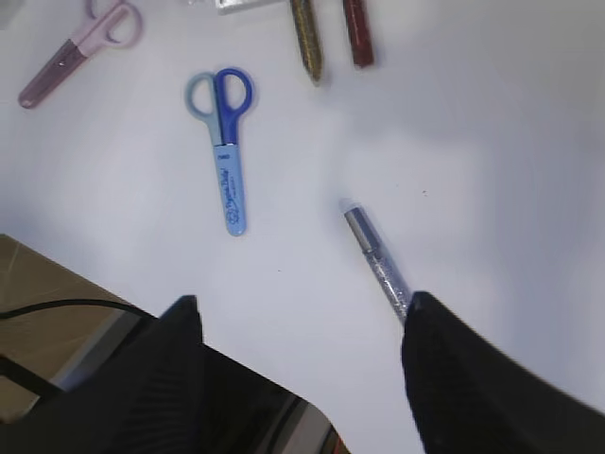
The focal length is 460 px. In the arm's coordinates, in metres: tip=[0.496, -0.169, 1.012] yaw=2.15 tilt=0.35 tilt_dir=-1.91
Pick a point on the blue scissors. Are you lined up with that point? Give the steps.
Blue scissors: at (221, 120)
Spot straight below the gripper: (360, 201)
Gap right in the image ≈ -0.103 m
Gap up in the image ≈ 0.058 m
Image right, in the arm's axes = (cos(yaw), sin(yaw)) = (cos(2.15), sin(2.15)) = (-0.547, 0.837)
Image up, in the arm's axes = (-sin(yaw), cos(yaw)) = (-0.837, -0.547)
Move = gap right · image right + gap up · image up = -0.103 · (-0.547, 0.837) + 0.058 · (-0.837, -0.547) = (0.008, -0.118) m
Goal = tip + move = (0.496, -0.169) + (0.008, -0.118) = (0.504, -0.287) m
Length of the move = √(0.008² + (-0.118)²) = 0.118 m
Lined up (within 0.02 m)? 0.118 ≥ 0.02, so no
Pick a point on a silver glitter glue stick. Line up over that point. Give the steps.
Silver glitter glue stick: at (393, 286)
Spot straight below the gripper: (360, 201)
Gap right in the image ≈ 0.024 m
Gap up in the image ≈ -0.058 m
Image right, in the arm's axes = (cos(yaw), sin(yaw)) = (cos(2.15), sin(2.15)) = (-0.547, 0.837)
Image up, in the arm's axes = (-sin(yaw), cos(yaw)) = (-0.837, -0.547)
Move = gap right · image right + gap up · image up = 0.024 · (-0.547, 0.837) + (-0.058) · (-0.837, -0.547) = (0.035, 0.052) m
Goal = tip + move = (0.496, -0.169) + (0.035, 0.052) = (0.531, -0.117) m
Length of the move = √(0.035² + 0.052²) = 0.063 m
Lined up before the move (within 0.02 m)? 0.063 ≥ 0.02, so no
